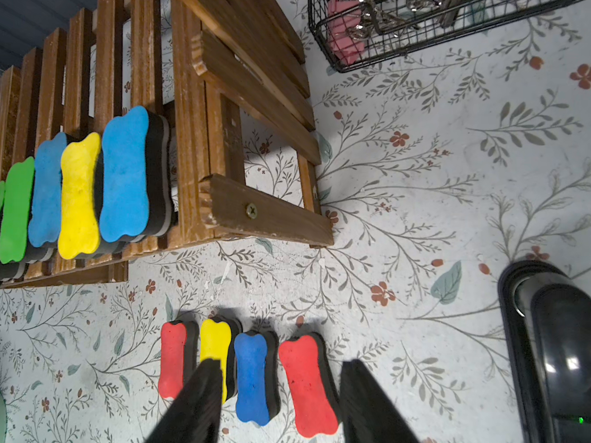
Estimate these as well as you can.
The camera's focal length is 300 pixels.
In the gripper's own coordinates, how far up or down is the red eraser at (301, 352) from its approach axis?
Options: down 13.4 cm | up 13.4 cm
down 13.4 cm
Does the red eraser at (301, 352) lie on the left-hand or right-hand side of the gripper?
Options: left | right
right
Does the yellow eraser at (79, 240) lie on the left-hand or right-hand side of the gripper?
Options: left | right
left
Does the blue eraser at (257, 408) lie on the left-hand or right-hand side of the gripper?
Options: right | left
left
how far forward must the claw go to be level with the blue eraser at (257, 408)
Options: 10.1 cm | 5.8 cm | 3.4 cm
10.1 cm
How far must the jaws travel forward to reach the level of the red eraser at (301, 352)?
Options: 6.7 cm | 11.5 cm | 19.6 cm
11.5 cm
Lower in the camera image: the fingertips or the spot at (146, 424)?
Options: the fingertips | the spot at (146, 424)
the spot at (146, 424)
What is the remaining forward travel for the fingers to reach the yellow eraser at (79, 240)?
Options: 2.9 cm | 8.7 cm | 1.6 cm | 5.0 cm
8.7 cm
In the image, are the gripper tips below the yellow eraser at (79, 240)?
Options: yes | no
yes
